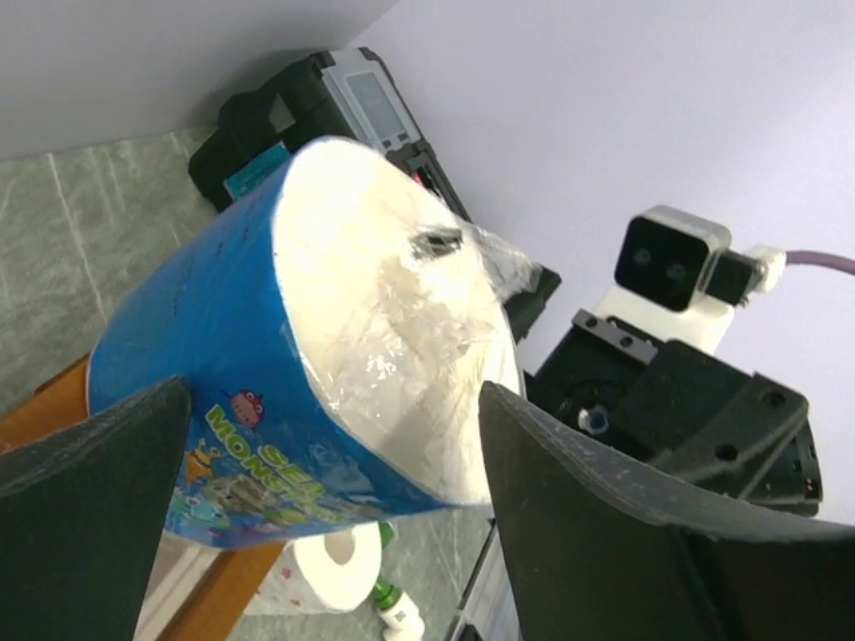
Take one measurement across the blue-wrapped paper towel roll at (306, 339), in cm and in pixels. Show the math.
Physical span ≈ 13.5 cm
Endpoints: (88, 380), (498, 304)
Span in pixels = √((498 - 88)² + (380 - 304)²) = 417 px
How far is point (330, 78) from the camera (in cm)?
57.4
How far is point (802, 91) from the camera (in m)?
0.552
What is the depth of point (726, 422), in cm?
22.5
